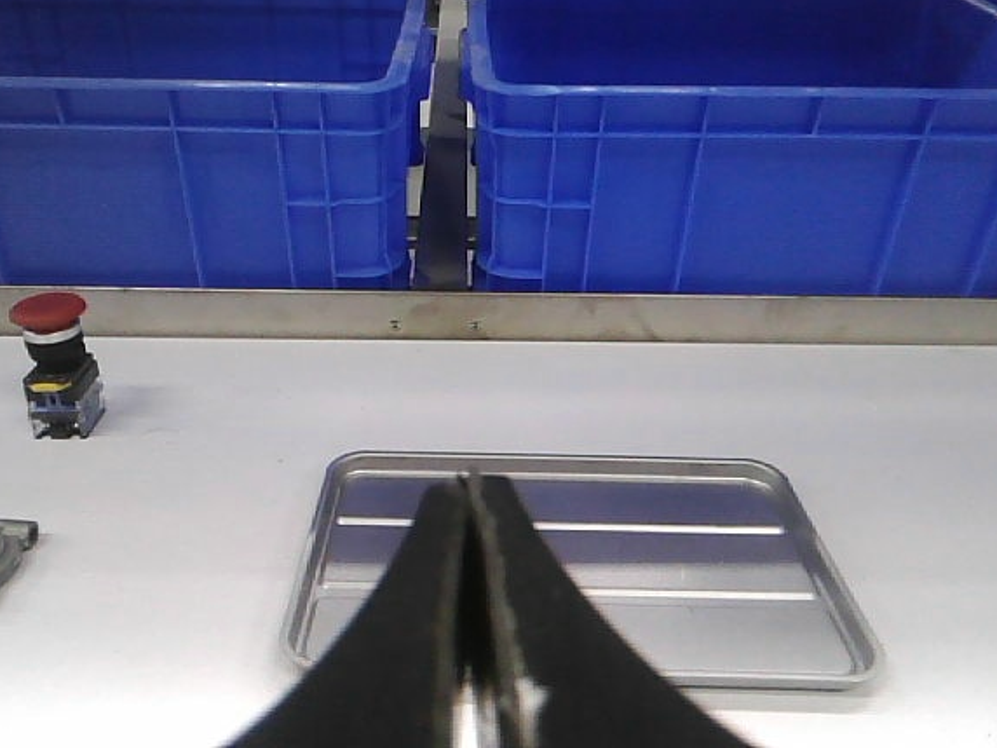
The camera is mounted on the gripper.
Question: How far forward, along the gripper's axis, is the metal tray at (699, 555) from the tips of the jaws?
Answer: approximately 9.4 inches

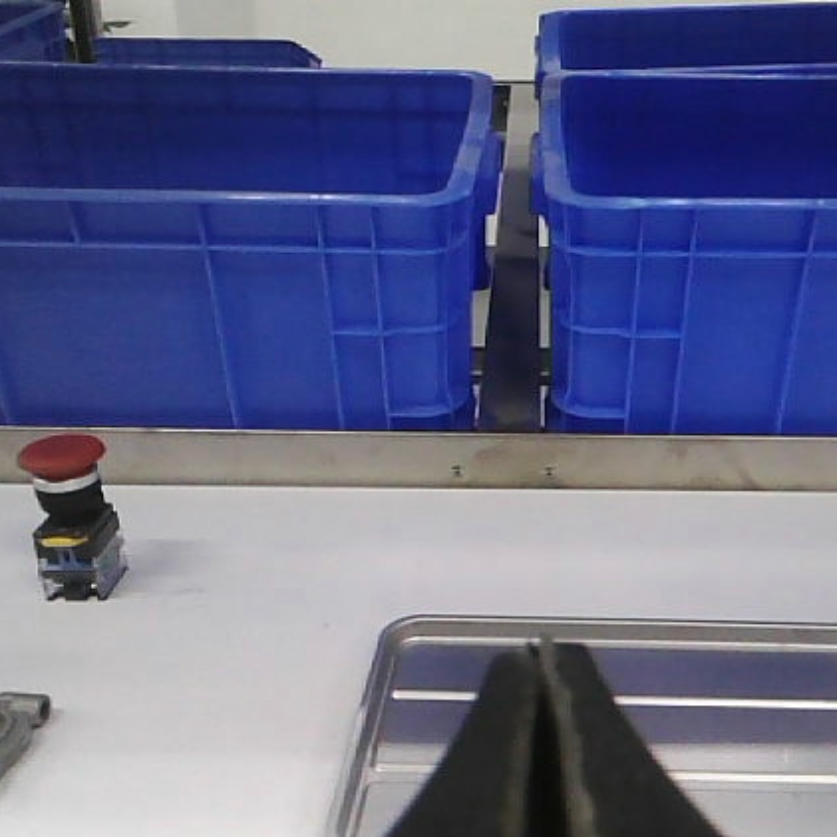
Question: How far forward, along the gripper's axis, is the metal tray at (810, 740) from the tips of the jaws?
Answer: approximately 9.2 inches

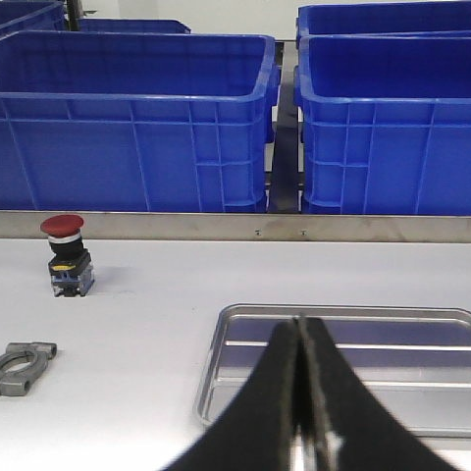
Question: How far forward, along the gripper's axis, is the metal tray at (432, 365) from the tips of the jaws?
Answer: approximately 9.2 inches

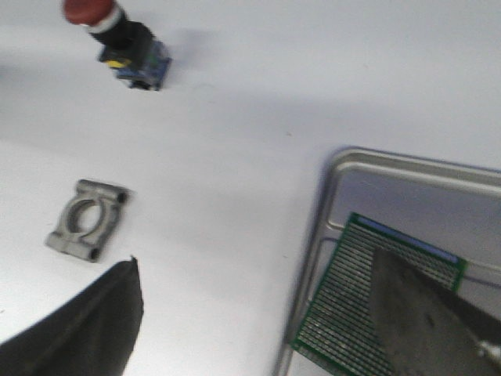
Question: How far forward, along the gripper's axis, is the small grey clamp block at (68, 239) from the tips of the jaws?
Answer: approximately 5.1 inches

